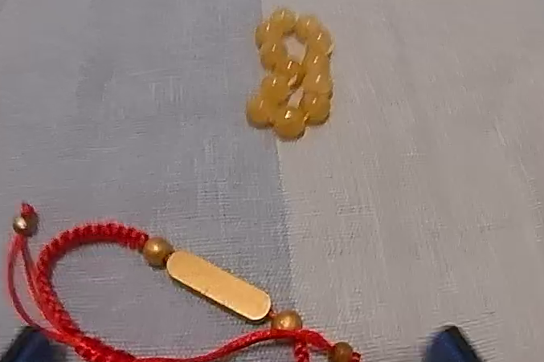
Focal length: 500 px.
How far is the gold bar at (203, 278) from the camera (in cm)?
12.8
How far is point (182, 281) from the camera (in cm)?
12.5
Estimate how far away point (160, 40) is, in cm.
18.0
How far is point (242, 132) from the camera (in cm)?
15.7
